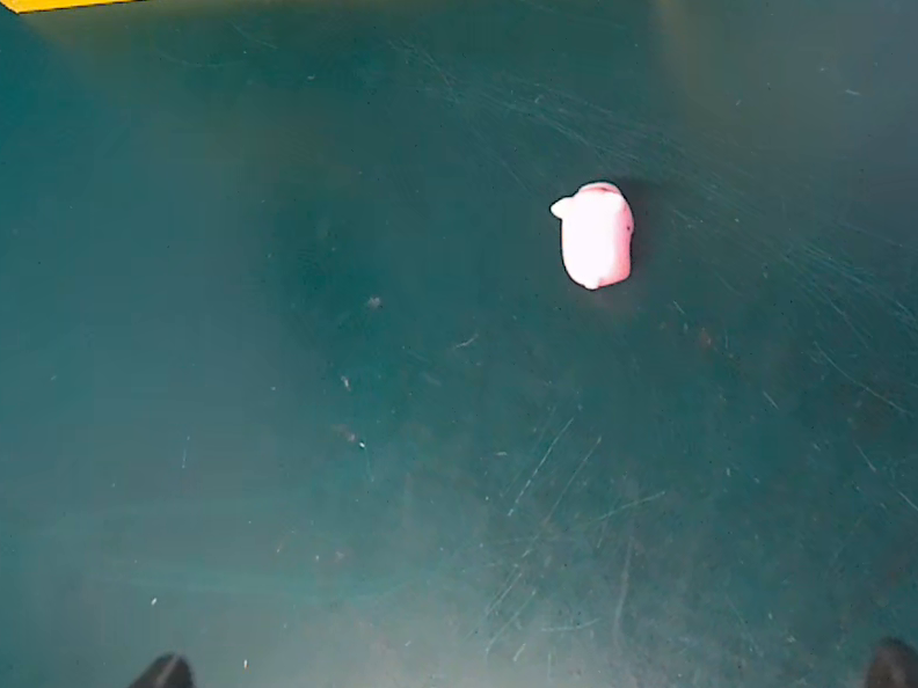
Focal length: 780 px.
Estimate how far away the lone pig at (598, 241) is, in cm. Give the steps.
Actual size: about 4.2 cm
Edges: (586, 186), (608, 286)
Size in the image = sqrt((608 - 586)^2 + (286 - 186)^2) = 102 px
Distance = focal length * actual size / size in the image = 780 * 4.2 / 102 = 32.1 cm
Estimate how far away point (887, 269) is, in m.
0.312
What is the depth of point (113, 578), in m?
0.395
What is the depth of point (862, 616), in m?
0.276
